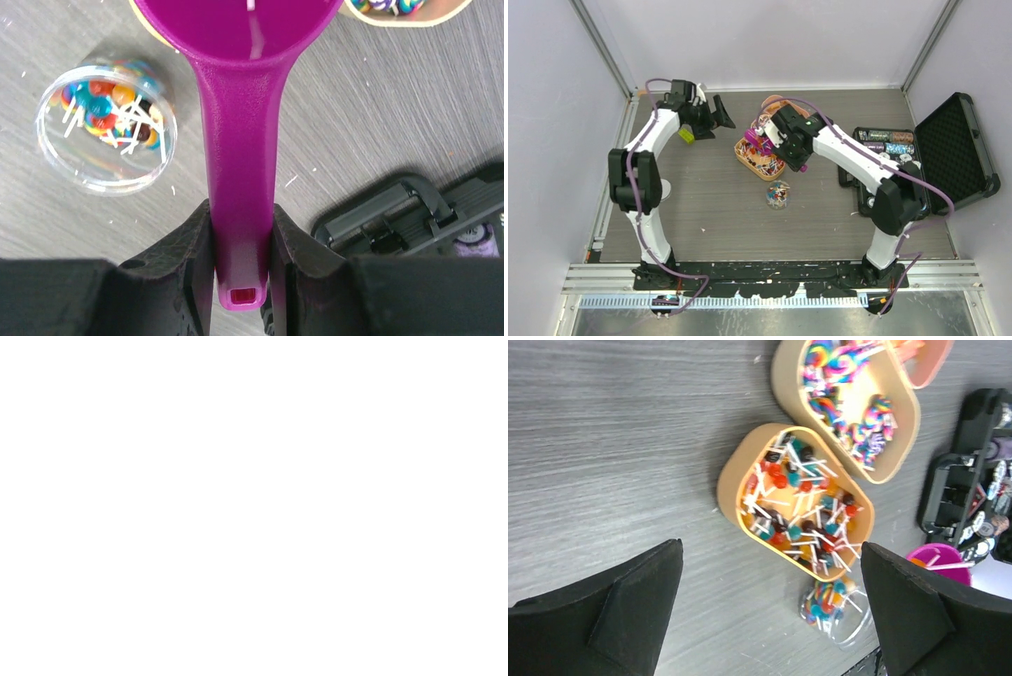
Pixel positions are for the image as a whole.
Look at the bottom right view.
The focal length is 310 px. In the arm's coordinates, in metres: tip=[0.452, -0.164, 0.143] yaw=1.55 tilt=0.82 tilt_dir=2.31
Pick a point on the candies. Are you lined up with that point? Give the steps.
Candies: at (805, 487)
Spot straight below the gripper: (677, 489)
Gap right in the picture ≈ 0.122 m
Gap up in the picture ≈ -0.014 m
Picture right, in the arm's axes = (cos(yaw), sin(yaw)) = (cos(1.55), sin(1.55)) = (0.021, 1.000)
Picture up, in the arm's axes = (-sin(yaw), cos(yaw)) = (-1.000, 0.021)
Move = gap right × picture right + gap up × picture up = 0.122 × (0.021, 1.000) + (-0.014) × (-1.000, 0.021) = (0.017, 0.122) m
Goal = tip + move = (0.452, -0.164) + (0.017, 0.122) = (0.469, -0.042) m
Length of the move = √(0.017² + 0.122²) = 0.123 m
Lined up (within 0.02 m)? 0.123 ≥ 0.02, so no
